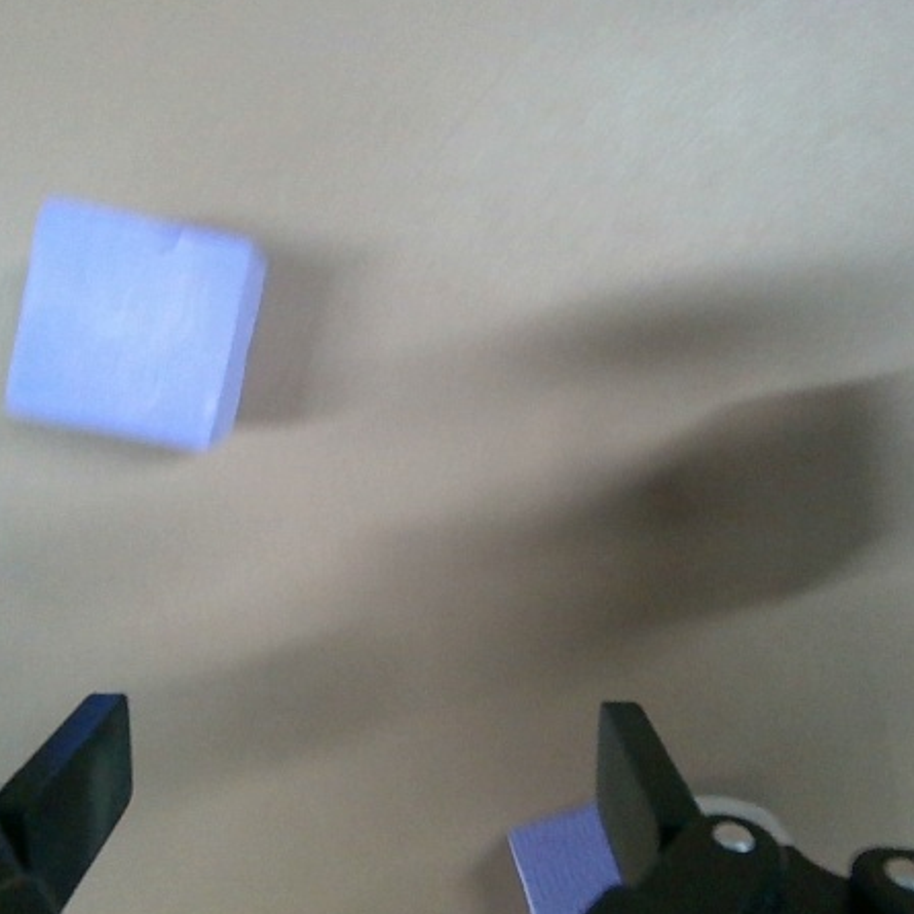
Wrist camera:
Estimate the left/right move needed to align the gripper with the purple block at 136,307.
67 mm left
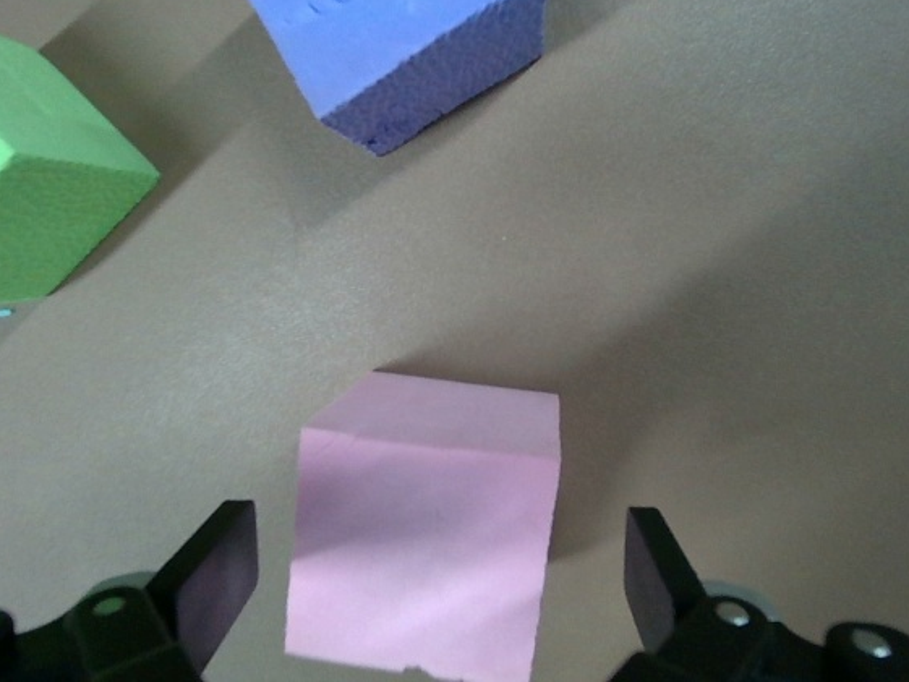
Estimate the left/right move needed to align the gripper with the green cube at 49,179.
102 mm left
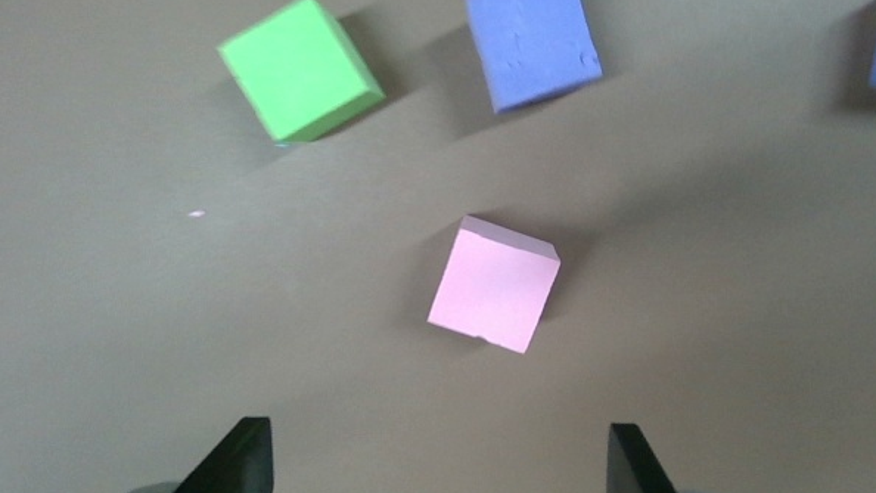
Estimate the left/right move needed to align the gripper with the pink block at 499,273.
23 mm right
